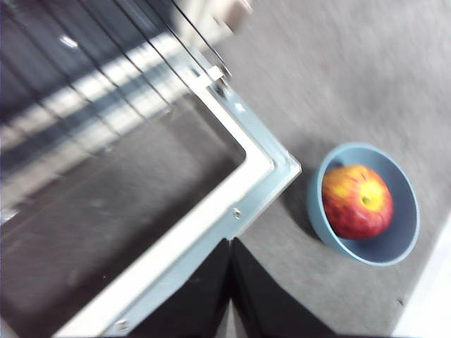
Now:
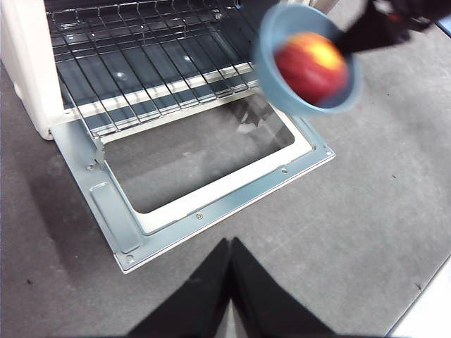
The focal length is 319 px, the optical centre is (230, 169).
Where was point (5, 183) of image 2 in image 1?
out of view
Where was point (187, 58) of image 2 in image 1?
[73, 42]
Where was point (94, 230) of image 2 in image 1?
out of view
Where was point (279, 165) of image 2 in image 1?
[229, 204]
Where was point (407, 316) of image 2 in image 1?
out of view
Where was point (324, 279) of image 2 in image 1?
hidden
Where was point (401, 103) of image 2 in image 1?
[376, 53]
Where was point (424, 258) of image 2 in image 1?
[405, 262]
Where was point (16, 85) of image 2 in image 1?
out of view
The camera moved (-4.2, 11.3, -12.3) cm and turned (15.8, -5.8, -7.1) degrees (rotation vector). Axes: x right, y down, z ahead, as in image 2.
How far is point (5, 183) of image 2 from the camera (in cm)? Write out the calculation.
Same point in image 1: out of view, so can't triangulate
Estimated depth ≈ 31.9 cm
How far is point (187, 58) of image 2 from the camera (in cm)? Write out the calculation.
Same point in image 1: (73, 42)
Lens distortion: small
With the camera's turn undone = (73, 42) rotated by (-15.8, 5.8, 7.1) degrees = (131, 125)
Shift in y = 125 - 58 = 67 px
Pixels from centre = 125 - 169 = -44 px
Depth = (focal length * move down - pixels from centre * move ahead) / shift = (319 * 11.3 - (-44) * (-12.3)) / 67 = (3604.7 - 541.2) / 67 = 3063.5 / 67 = 45.7 cm
